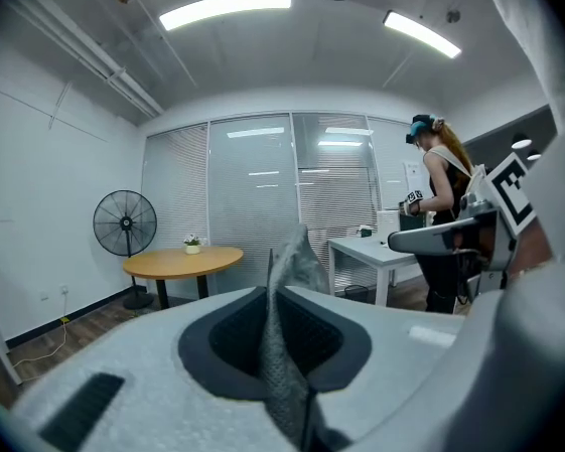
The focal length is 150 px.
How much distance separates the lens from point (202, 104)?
152.6 cm

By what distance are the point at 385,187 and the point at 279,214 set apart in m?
1.47

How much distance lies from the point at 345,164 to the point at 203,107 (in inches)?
80.67

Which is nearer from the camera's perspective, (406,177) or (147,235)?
(147,235)

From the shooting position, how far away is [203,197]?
163.3 centimetres

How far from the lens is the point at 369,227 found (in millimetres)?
1690

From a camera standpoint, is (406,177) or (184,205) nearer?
(184,205)

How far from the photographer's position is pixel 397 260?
2.592 ft

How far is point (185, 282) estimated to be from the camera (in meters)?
1.72

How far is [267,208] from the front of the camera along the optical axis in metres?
1.71

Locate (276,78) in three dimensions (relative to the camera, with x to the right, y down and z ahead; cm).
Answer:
(-4.4, -208.8, 158.0)

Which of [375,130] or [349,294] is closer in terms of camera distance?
[349,294]

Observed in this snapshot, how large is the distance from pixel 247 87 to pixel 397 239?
8.033ft

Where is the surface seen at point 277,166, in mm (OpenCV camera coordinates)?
(-53, -693, 1684)

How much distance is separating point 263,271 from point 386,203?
181.2cm

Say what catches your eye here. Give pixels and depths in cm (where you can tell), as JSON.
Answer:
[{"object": "round wooden table", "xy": [185, 260], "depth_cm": 100.3}, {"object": "standing fan", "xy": [124, 226]}]

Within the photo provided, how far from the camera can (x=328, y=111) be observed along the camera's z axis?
1.68 meters

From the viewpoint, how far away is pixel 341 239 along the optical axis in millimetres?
1705
